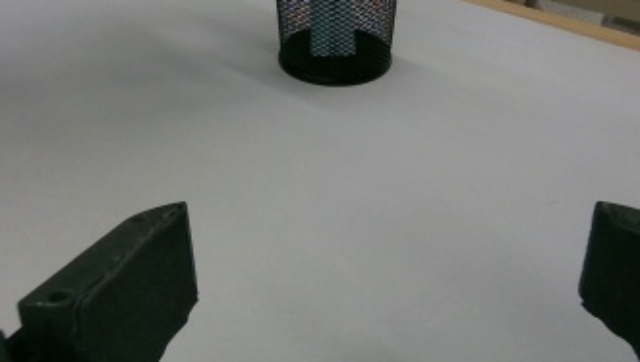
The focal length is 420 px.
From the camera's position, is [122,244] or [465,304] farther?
[465,304]

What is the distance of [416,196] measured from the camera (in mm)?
207

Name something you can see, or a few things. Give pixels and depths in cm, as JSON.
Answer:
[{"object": "cup", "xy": [333, 18], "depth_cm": 25.9}]

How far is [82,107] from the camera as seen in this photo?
270 mm

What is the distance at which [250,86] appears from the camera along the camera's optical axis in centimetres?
28.8

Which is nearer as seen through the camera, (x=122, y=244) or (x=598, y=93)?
(x=122, y=244)

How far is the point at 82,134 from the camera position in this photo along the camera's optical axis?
24.8cm

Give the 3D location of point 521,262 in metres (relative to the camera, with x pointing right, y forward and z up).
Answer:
(0.087, 0.175, -0.035)

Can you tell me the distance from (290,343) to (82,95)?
22.2 cm

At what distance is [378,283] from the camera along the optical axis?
170 millimetres

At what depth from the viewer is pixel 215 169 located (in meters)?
0.224

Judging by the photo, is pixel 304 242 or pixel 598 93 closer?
pixel 304 242

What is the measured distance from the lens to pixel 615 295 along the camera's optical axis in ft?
0.261

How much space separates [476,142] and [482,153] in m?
0.011

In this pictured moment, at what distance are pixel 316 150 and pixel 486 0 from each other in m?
0.345

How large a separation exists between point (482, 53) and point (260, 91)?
0.176 metres

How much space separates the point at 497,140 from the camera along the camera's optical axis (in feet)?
0.786

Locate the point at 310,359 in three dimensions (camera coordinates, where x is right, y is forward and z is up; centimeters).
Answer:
(-0.3, 14.7, -6.3)
